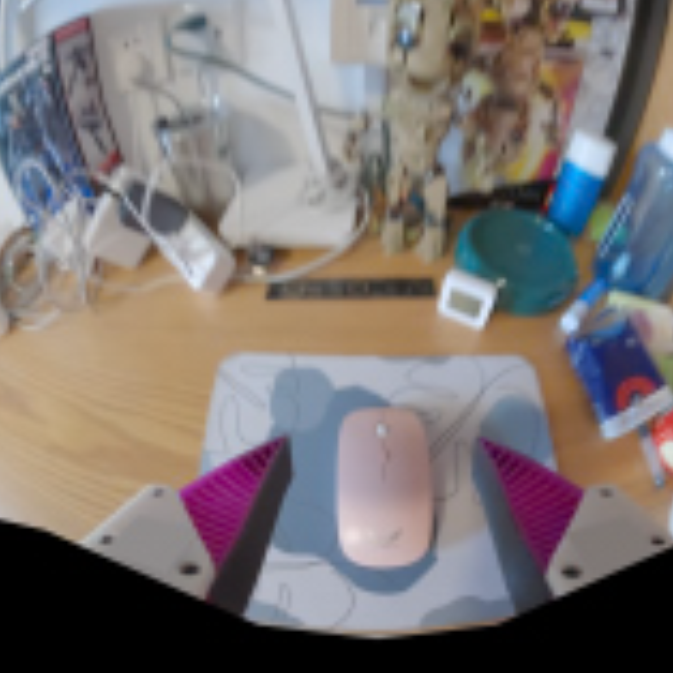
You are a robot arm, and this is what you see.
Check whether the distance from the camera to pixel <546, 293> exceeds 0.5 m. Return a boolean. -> false
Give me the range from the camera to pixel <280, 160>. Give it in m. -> I'd estimate 0.437 m.
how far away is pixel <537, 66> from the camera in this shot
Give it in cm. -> Pixel <537, 66> sits about 24.3 cm away.
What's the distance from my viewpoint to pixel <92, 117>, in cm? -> Roughly 34.2 cm.
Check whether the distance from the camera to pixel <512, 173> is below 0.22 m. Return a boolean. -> false
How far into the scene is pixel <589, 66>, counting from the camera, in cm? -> The camera is 22.4 cm from pixel <589, 66>.
